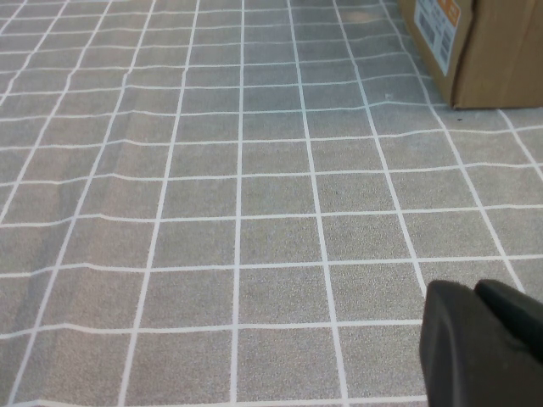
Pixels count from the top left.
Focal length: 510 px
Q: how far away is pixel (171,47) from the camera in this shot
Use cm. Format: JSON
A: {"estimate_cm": 47.7}
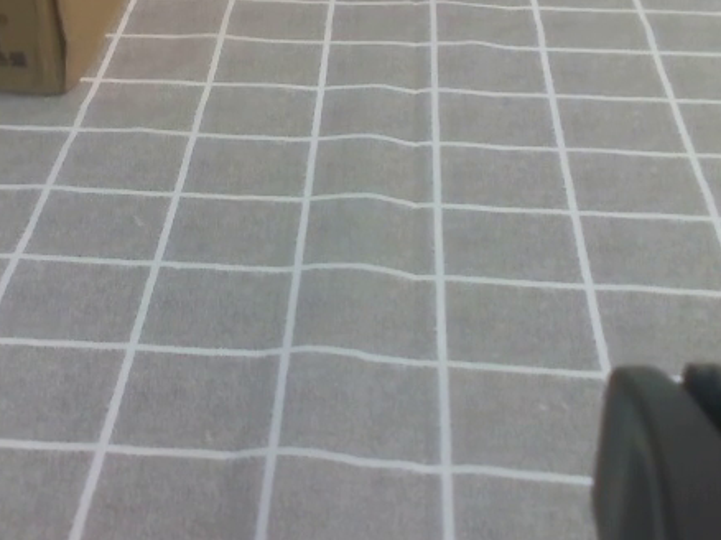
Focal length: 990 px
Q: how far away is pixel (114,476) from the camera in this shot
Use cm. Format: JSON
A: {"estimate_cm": 26.8}
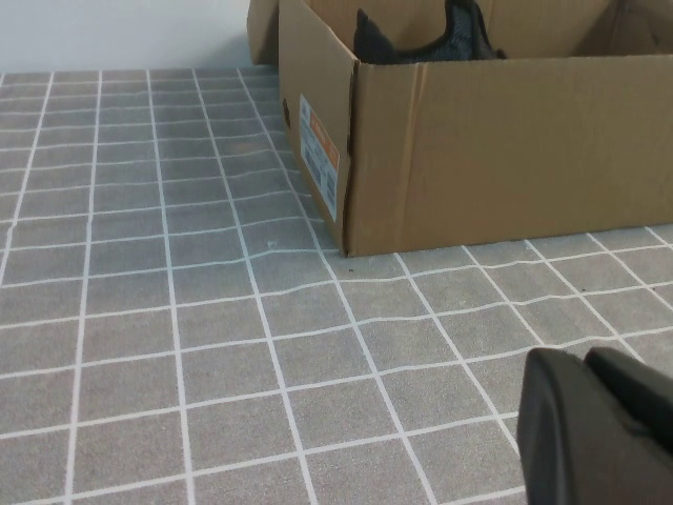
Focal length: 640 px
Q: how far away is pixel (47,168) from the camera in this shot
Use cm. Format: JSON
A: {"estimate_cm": 49.5}
